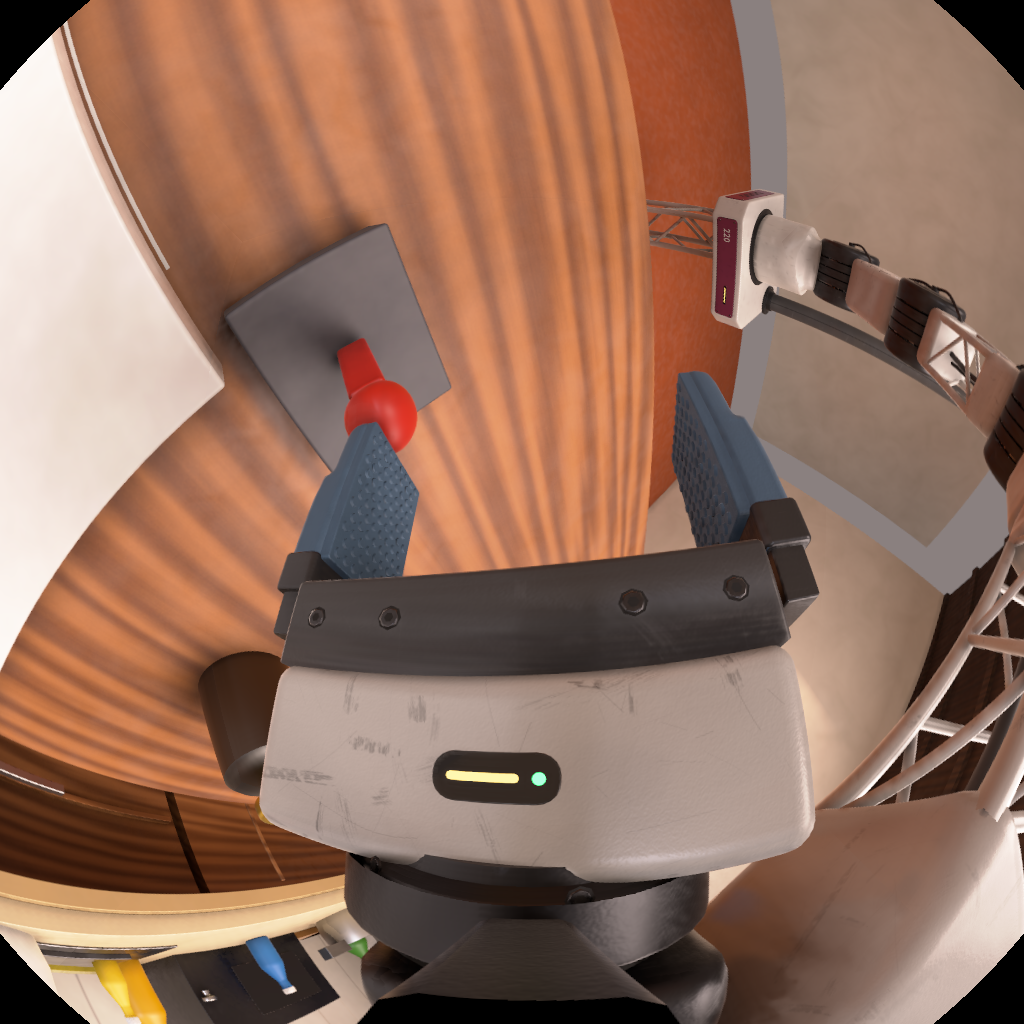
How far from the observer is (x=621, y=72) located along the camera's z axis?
17.1 centimetres

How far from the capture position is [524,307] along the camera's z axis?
26.6cm

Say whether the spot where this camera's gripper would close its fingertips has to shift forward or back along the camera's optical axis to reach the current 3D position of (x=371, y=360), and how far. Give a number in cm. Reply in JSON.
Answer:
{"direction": "forward", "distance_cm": 2.5}

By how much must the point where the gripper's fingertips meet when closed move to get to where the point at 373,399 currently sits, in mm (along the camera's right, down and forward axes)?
(-53, -13, -4)

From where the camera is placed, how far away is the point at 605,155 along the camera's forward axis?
0.722 ft

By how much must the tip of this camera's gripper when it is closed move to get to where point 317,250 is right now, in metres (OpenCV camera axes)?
(-0.106, -0.110, 0.029)

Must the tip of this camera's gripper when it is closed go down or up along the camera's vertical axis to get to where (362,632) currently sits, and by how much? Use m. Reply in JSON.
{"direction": "down", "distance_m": 0.047}

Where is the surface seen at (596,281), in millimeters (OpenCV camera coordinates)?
(71, -195, 295)

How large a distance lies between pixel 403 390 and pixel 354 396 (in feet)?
0.058

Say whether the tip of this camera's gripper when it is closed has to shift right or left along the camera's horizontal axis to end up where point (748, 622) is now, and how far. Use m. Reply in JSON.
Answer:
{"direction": "right", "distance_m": 0.031}

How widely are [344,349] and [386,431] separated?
78 mm

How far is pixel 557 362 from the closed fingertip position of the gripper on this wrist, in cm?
21.9

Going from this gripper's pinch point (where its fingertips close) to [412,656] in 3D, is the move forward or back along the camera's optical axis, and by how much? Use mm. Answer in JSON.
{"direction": "back", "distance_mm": 65}

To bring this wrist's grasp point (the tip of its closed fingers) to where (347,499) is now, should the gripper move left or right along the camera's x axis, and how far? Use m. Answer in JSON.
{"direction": "left", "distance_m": 0.051}

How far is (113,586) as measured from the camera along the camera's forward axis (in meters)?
0.157

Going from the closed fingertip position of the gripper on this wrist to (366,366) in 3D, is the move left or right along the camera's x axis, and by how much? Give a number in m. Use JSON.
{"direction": "left", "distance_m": 0.067}

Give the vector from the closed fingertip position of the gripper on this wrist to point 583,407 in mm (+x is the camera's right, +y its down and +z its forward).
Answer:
(63, -78, 247)

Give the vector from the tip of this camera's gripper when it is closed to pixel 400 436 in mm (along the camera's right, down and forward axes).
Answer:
(-45, -2, 4)

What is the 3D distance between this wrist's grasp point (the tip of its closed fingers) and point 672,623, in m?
0.085
